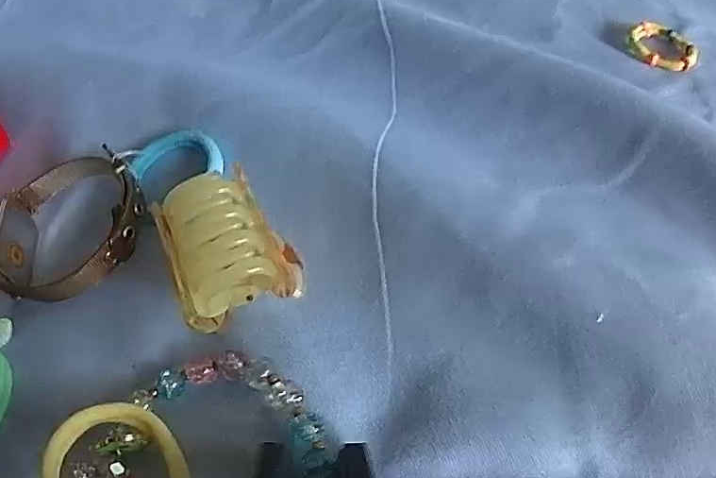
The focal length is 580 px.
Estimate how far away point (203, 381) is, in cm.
14.4
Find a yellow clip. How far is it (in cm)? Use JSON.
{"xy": [224, 248], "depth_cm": 13.4}
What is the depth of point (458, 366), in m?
0.129
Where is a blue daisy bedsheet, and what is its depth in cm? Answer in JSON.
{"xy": [700, 347], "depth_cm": 11.2}
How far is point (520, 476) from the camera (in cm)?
11.2
